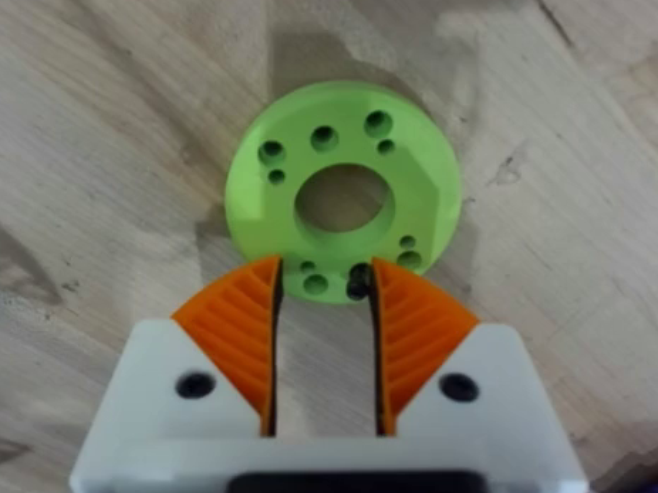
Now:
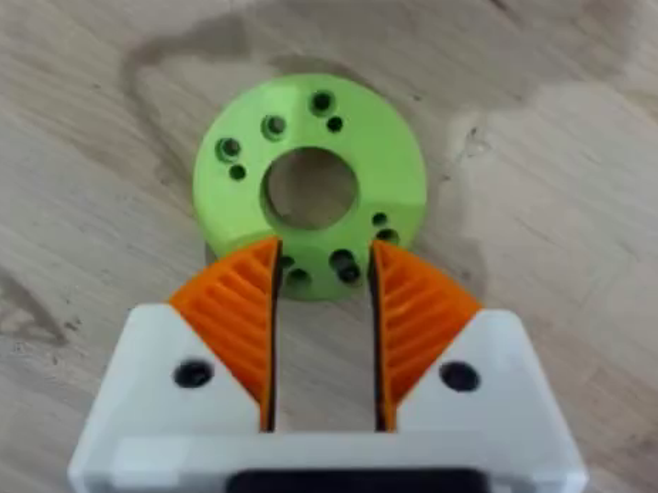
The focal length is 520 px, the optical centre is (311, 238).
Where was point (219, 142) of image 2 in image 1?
[264, 144]
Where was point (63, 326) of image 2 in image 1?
[60, 286]
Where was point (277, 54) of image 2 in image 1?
[330, 52]
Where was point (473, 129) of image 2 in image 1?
[509, 159]
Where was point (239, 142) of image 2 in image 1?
[284, 147]
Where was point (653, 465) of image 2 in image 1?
[579, 457]
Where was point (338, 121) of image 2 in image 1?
[390, 144]
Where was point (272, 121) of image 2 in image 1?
[322, 131]
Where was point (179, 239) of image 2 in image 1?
[195, 221]
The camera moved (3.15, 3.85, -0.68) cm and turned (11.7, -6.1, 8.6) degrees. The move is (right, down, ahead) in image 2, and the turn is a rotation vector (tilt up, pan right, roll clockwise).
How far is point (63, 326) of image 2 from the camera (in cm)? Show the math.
Same point in image 1: (60, 286)
Lens distortion: small
Without the rotation = (60, 286) rotated by (-11.7, 6.1, -8.6) degrees = (133, 426)
Parallax in y = 426 - 326 = 100 px
Pixels from centre = 426 - 238 = 188 px
Depth = (focal length × move down - pixels from centre × move ahead) / parallax = (520 × 3.85 - 188 × (-0.68)) / 100 = (2002 - (-127.84)) / 100 = 2129.84 / 100 = 21.3 cm
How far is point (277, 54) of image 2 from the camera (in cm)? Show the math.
Same point in image 1: (330, 52)
Lens distortion: small
Without the rotation = (330, 52) rotated by (-11.7, 6.1, -8.6) degrees = (364, 159)
Parallax in y = 159 - 54 = 105 px
Pixels from centre = 159 - 238 = -79 px
Depth = (focal length × move down - pixels from centre × move ahead) / parallax = (520 × 3.85 - (-79) × (-0.68)) / 105 = (2002 - 53.72) / 105 = 1948.28 / 105 = 18.6 cm
